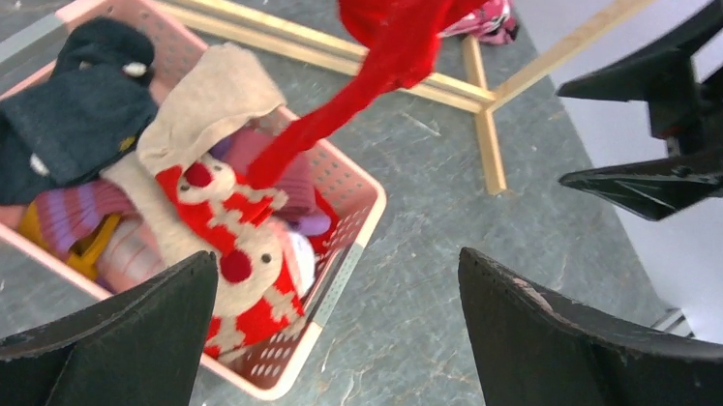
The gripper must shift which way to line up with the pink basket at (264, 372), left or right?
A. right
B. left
B
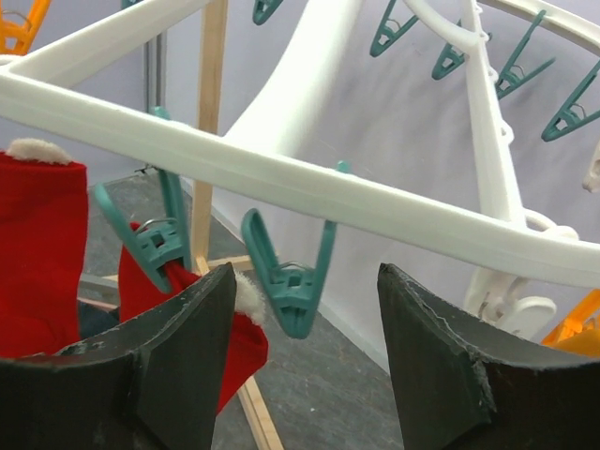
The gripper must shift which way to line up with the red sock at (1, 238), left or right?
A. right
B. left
B
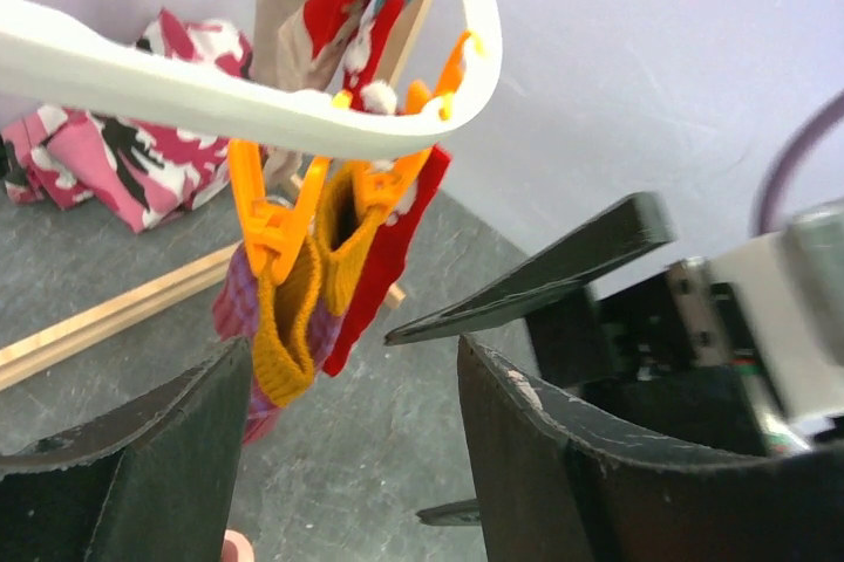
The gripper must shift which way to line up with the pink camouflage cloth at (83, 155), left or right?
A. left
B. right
A
